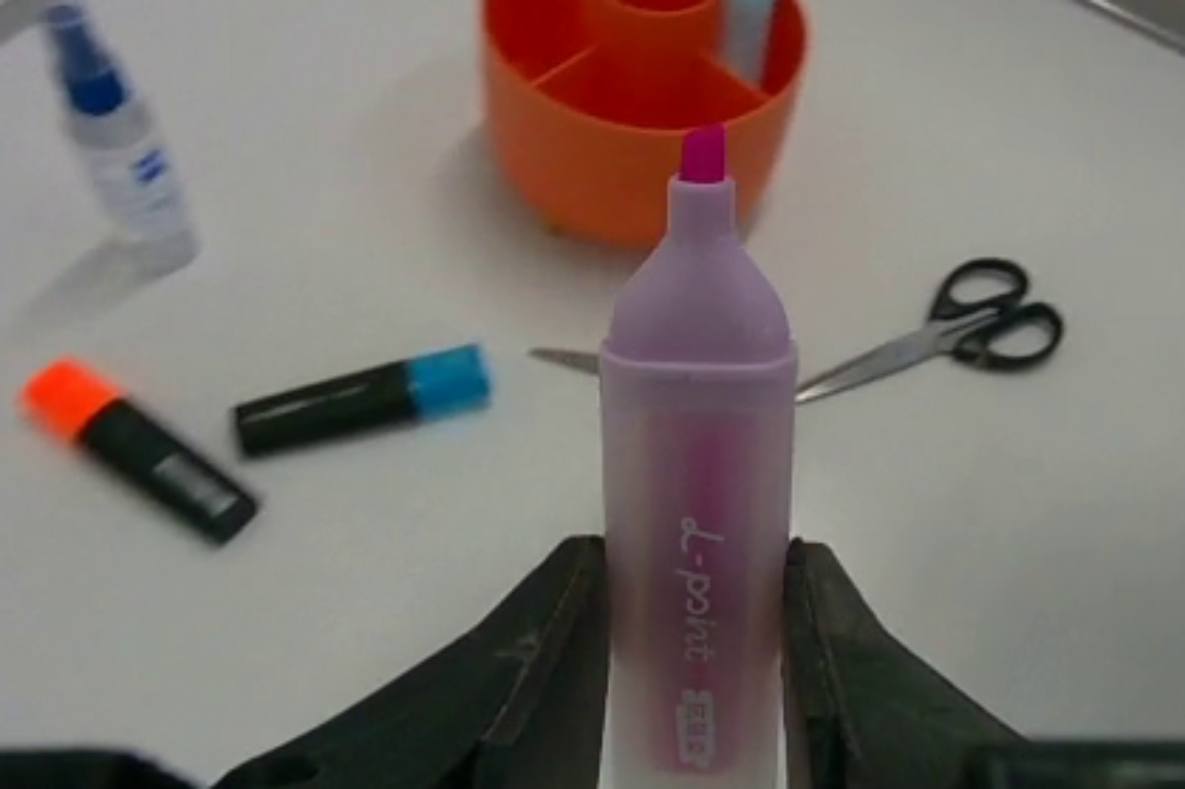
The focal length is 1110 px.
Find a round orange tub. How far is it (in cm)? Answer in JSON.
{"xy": [544, 103], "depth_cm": 45.3}
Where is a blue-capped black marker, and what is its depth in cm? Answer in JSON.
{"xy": [363, 397], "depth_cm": 45.9}
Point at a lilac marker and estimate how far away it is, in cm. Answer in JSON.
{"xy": [702, 357], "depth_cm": 12.5}
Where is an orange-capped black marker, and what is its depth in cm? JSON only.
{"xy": [142, 451], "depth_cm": 43.2}
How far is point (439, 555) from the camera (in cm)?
44.4
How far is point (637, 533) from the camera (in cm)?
13.5
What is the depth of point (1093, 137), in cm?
64.0
